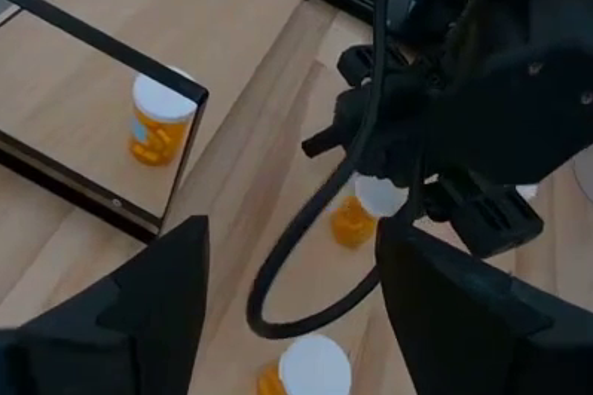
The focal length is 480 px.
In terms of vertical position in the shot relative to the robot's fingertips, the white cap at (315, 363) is further down.
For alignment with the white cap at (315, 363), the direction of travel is right.
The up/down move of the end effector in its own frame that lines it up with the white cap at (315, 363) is 6.5 in down.
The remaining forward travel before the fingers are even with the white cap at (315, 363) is 5.5 in.
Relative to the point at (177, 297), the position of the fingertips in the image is higher.
